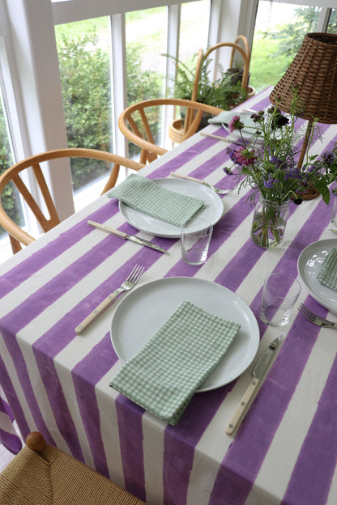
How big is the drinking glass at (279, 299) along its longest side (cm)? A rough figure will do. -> 10 centimeters.
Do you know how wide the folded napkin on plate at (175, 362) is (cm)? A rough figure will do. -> 11 centimeters.
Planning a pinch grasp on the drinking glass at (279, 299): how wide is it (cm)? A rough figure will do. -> 6 centimeters.
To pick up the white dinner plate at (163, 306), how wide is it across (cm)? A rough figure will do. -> 26 centimeters.
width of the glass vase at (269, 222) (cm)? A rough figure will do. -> 7 centimeters.
